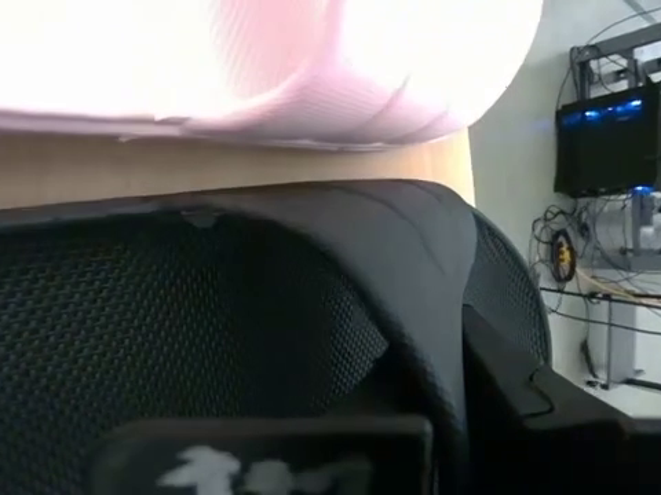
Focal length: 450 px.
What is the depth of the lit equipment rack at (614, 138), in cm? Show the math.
Actual span ≈ 48.5 cm
Edges: (613, 92), (613, 194)
Span in the image = 194 − 92 = 102 px
Distance from the camera = focal length × actual span ÷ span in the image = 450 × 48.5 ÷ 102 = 214.0 cm
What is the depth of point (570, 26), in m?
2.368
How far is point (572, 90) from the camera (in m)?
2.386
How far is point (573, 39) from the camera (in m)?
2.384
